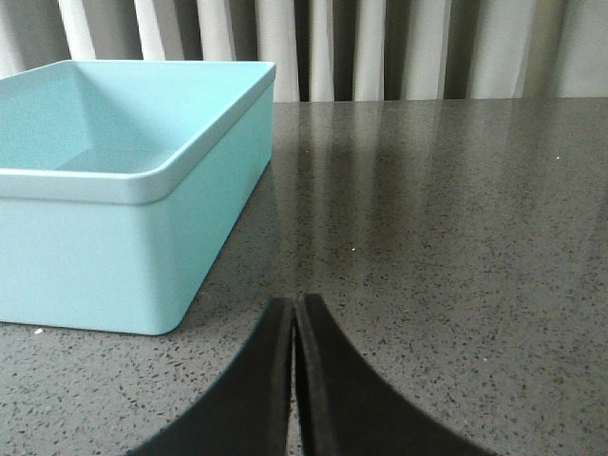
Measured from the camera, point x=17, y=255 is 23.7 centimeters away.
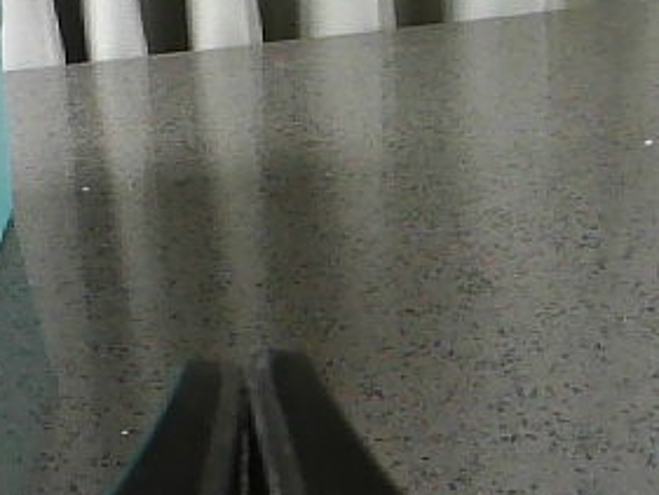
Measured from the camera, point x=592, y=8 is 77.7 centimeters away.
